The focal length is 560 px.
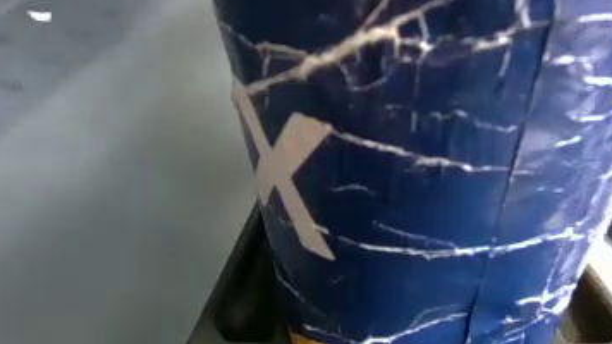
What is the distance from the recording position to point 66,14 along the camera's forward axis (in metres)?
0.297

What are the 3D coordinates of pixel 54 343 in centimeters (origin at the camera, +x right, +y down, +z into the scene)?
(-8.9, 6.1, 20.4)

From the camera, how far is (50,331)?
0.207 metres

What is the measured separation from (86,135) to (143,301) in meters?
0.100

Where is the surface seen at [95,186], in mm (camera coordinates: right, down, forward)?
(-92, 7, 256)

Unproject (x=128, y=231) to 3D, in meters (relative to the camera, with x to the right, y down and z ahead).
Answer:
(-0.073, 0.025, 0.239)

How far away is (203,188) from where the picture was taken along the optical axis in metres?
0.258

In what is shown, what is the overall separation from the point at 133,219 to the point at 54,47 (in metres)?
0.109

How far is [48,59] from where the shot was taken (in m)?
0.291

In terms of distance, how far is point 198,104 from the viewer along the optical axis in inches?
11.88

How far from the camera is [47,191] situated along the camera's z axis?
253mm

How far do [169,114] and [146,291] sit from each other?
0.105m

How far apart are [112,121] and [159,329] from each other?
120 millimetres

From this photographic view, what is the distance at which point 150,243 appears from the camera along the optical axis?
236mm

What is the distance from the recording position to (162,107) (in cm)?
29.6

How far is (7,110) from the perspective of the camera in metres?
0.275
